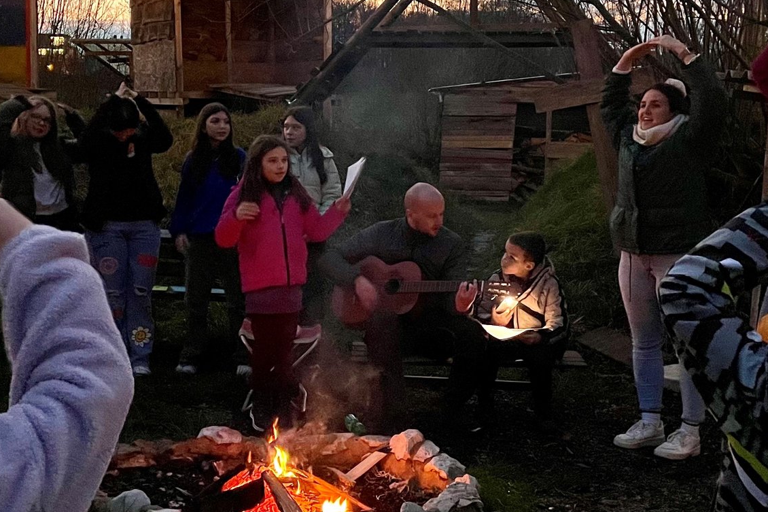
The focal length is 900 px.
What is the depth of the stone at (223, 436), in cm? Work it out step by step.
Opposite edges: (198, 434), (243, 436)
Actual size ≈ 24.7 cm
Apparent size = √((243 - 198)² + (436 - 434)²) = 45 px
Distance from the camera = focal length × actual size / apparent size = 900 × 24.7 / 45 = 494.0 cm
